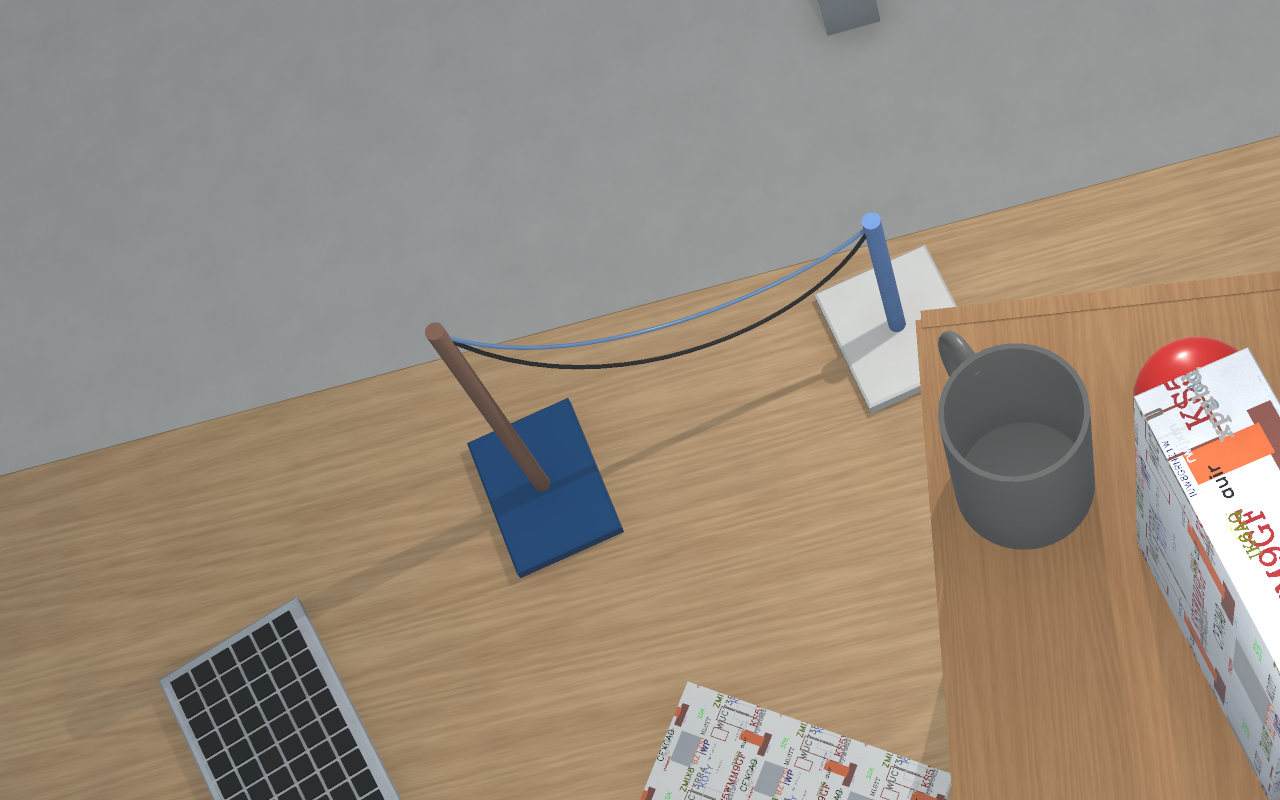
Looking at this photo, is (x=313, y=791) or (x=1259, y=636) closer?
(x=1259, y=636)

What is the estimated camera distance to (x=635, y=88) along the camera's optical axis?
8.617 feet

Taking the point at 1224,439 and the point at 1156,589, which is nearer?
the point at 1224,439

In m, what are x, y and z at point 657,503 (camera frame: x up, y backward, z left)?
(-0.083, -1.747, -0.014)

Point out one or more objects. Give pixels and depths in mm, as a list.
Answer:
- mug [1016,435]: 1239 mm

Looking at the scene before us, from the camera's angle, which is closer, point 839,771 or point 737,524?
point 839,771

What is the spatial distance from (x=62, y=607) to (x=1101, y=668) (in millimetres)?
973

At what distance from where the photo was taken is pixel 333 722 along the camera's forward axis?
67.47 inches

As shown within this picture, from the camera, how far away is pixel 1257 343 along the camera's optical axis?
1.234 meters

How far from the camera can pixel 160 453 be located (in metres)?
1.862

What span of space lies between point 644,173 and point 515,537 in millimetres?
920

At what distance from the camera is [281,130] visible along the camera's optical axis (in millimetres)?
2712

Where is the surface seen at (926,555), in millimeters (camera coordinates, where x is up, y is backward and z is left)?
(-119, -1682, -220)

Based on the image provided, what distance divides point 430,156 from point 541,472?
3.279 ft

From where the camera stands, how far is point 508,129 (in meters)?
2.642

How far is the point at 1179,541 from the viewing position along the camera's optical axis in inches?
41.89

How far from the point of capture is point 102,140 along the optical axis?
276.5 cm

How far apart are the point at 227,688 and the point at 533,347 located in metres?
0.410
